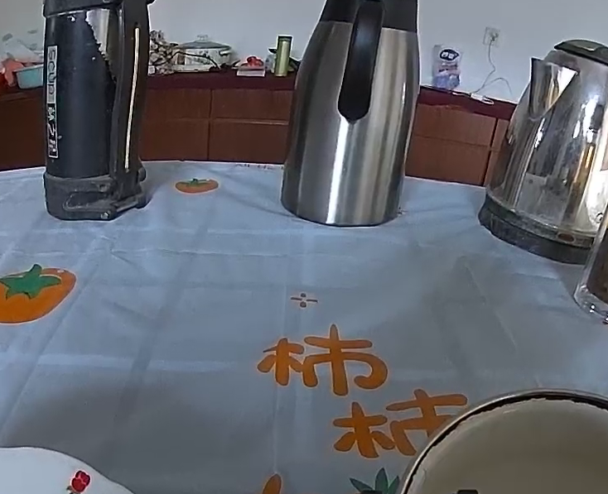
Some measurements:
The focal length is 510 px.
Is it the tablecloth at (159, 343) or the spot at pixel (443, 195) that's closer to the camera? The tablecloth at (159, 343).
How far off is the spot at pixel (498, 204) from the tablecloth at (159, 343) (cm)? Approx. 40.4cm.
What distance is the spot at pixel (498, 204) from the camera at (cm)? Approx. 55.3cm.
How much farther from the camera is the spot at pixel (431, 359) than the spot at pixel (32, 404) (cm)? Approx. 5.7cm.
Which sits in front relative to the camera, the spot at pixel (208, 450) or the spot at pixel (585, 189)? The spot at pixel (208, 450).
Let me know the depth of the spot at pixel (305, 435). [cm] Approx. 25.5cm.
